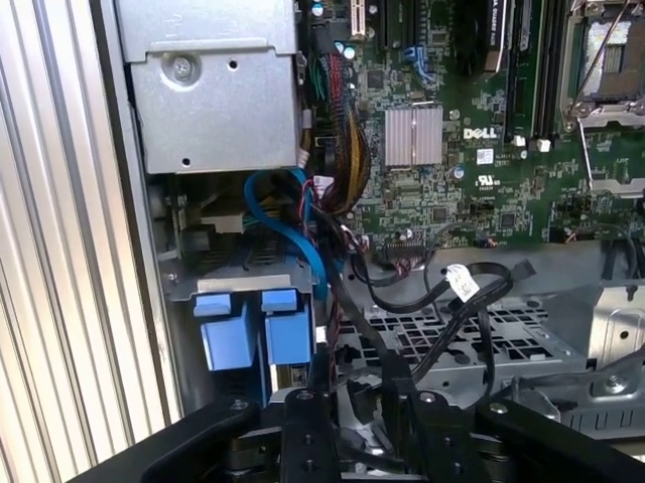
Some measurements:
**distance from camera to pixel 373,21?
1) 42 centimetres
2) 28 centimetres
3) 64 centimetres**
2)

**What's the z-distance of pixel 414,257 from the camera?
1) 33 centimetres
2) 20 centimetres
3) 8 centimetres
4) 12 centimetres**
1)

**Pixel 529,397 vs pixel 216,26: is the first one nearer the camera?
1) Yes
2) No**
2)

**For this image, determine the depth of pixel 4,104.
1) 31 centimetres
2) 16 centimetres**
1)

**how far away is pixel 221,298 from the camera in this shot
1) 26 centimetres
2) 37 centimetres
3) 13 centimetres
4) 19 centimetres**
4)

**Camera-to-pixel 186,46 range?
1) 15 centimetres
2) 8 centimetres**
1)

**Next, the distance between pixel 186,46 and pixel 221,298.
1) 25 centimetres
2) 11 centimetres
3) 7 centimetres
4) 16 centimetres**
2)

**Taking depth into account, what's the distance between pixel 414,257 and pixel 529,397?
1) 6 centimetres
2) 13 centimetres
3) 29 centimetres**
2)

